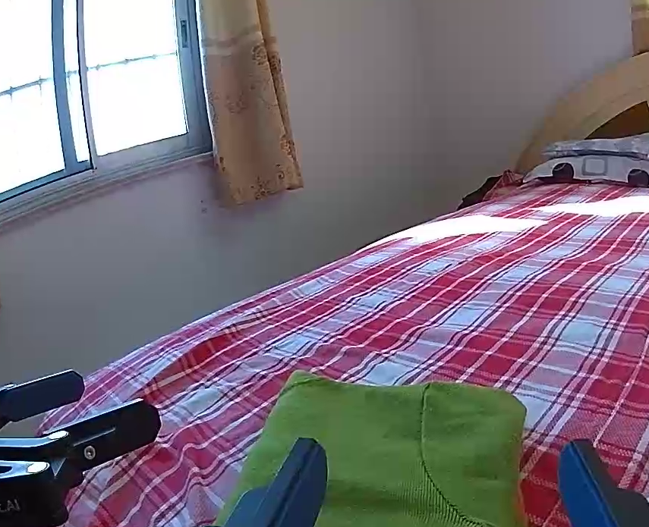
Compared with the spot at pixel (396, 417), the spot at pixel (137, 324) is farther from the lens by 1.1 m.
Measured from the camera, the farther of the spot at pixel (470, 18) and the spot at pixel (559, 153) is the spot at pixel (470, 18).
Out of the spot at pixel (417, 371) and the spot at pixel (149, 308), the one further from the camera is the spot at pixel (149, 308).
The distance of the spot at pixel (322, 86) from the spot at pixel (417, 371) is about 1.6 m.
By my estimate, the spot at pixel (322, 86) is 1.9 m from the camera.
